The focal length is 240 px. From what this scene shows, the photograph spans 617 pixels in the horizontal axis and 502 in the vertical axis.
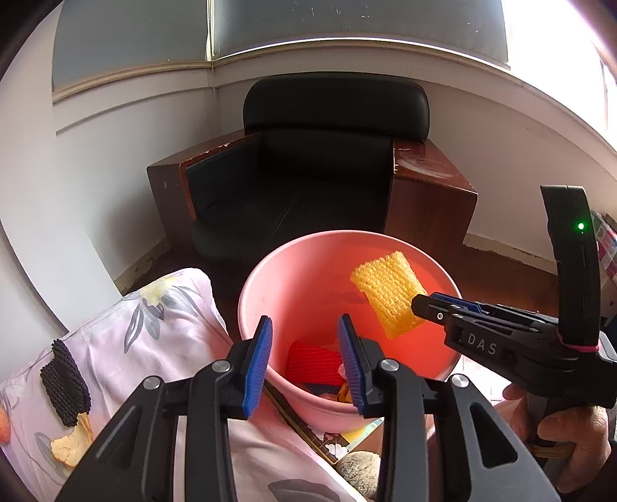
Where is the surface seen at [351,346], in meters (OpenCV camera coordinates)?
(0.018, 0.035, 0.093)

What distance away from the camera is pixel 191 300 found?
0.846ft

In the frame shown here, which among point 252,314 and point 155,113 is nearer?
point 252,314

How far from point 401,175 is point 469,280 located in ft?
2.745

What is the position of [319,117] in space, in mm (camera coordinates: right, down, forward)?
(49, -584, 836)

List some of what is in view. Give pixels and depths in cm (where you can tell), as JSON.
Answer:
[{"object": "red foam net", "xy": [312, 361]}, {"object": "round pink plastic bin", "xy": [251, 294], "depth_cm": 22.8}, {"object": "black foam net", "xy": [64, 380]}]

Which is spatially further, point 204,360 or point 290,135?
point 290,135

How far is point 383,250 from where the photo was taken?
0.975 feet

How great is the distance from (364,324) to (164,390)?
13.49 inches

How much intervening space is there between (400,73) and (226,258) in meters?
1.019

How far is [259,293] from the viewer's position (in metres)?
0.248

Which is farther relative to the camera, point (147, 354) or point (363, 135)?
point (363, 135)

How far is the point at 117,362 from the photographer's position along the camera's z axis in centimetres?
18.2

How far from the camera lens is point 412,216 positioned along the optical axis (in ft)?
1.419

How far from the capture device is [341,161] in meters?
0.829

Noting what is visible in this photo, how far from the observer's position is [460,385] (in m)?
0.061

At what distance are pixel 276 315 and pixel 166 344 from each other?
0.138 metres

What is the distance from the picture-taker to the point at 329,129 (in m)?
0.848
